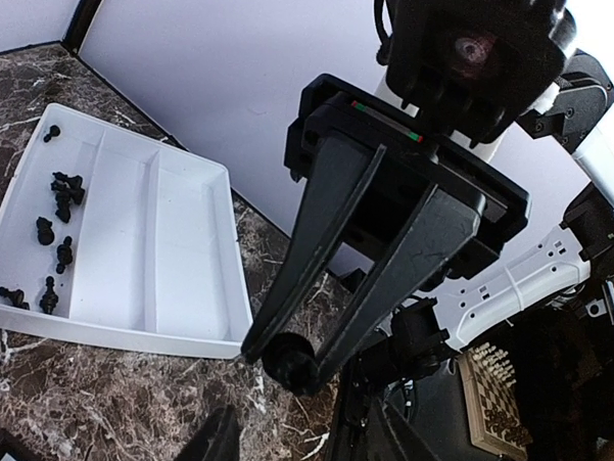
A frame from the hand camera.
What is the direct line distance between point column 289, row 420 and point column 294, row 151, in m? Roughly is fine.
around 0.32 m
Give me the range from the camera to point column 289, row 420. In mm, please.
around 352 mm
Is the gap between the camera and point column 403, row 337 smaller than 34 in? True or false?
true
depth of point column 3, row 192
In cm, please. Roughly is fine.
around 27 cm
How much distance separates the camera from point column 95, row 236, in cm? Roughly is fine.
around 32 cm
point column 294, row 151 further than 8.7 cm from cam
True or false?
true
